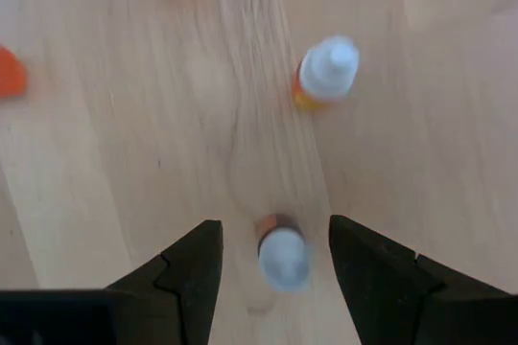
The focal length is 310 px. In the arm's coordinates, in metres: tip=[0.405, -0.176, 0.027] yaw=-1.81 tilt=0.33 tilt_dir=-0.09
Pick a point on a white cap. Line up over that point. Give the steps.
White cap: at (282, 250)
Going straight down, the gripper lands at: (277, 227)
Error right in the image ≈ 0.001 m
Error up in the image ≈ -0.006 m
Image right, in the arm's axes = (cos(yaw), sin(yaw)) = (cos(-1.81), sin(-1.81)) = (-0.237, -0.972)
Image up, in the arm's axes = (-sin(yaw), cos(yaw)) = (0.972, -0.237)
Move = error right × image right + error up × image up = 0.001 × (-0.237, -0.972) + (-0.006) × (0.972, -0.237) = (-0.006, 0.000) m
Target = tip + move = (0.405, -0.176) + (-0.006, 0.000) = (0.399, -0.176) m
Distance to move = √((-0.006)² + 0.000²) = 0.006 m
Lined up before the move (within 0.02 m)? 0.006 < 0.02, so yes
